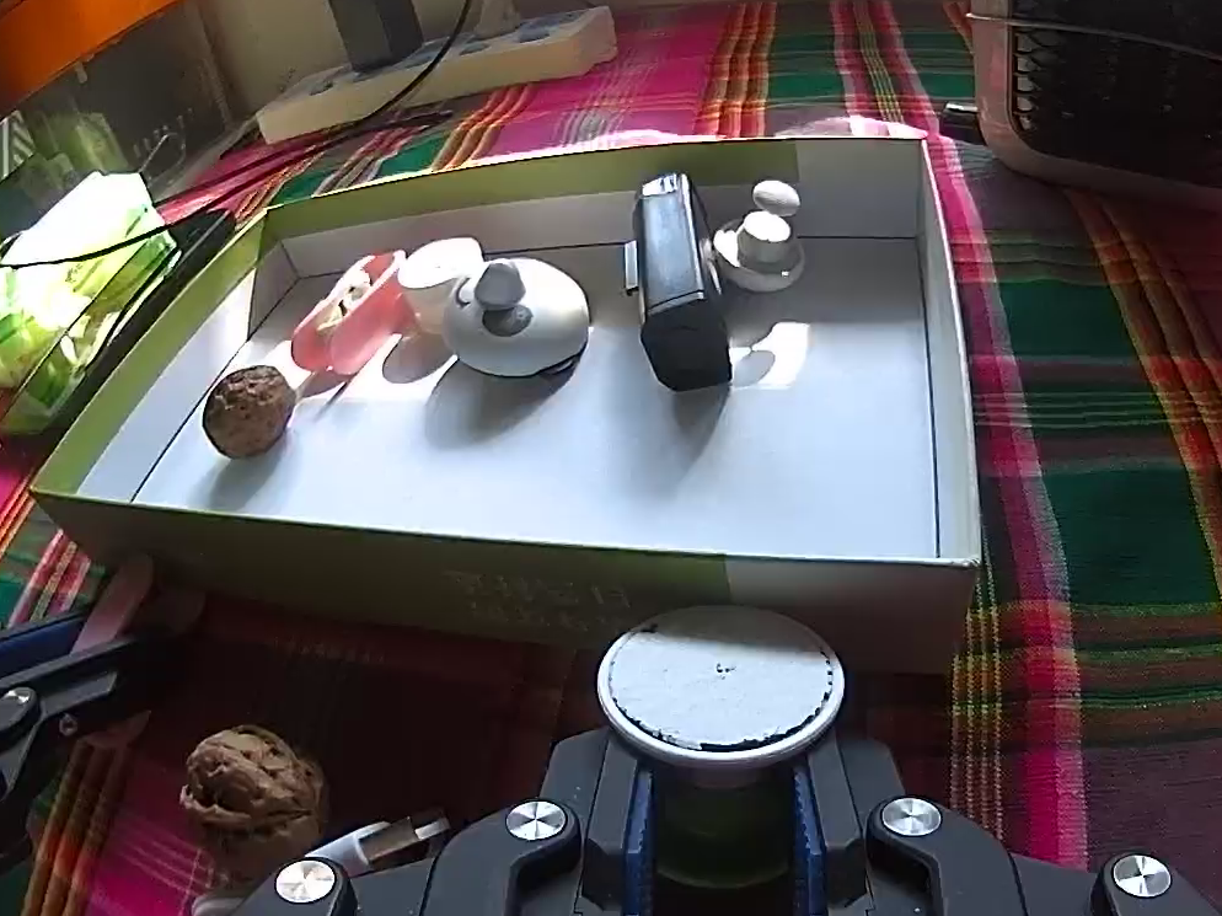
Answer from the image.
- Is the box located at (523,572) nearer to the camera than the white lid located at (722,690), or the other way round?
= white lid
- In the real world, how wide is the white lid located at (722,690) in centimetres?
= 3.4
